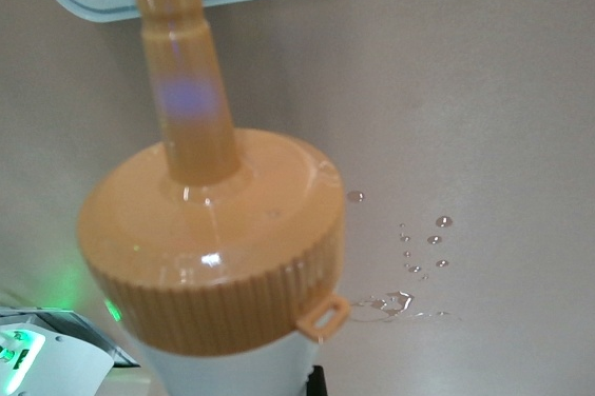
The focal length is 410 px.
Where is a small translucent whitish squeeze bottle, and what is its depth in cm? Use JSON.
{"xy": [209, 237], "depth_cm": 7.3}
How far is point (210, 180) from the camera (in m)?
0.083
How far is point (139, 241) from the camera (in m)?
0.073
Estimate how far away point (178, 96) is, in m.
0.076
